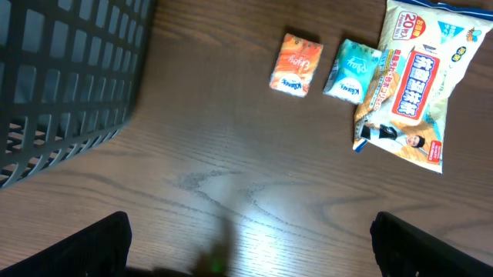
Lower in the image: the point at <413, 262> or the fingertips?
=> the point at <413, 262>
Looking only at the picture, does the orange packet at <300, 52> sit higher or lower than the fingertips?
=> higher
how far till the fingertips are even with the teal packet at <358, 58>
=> around 268 mm
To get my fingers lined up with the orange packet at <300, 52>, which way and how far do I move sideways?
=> 69 mm to the right
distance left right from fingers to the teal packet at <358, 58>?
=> 143 mm to the right
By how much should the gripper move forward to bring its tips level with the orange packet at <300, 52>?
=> around 276 mm
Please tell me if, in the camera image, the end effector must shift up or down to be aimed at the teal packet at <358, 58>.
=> up
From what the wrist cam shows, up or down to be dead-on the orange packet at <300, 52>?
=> up
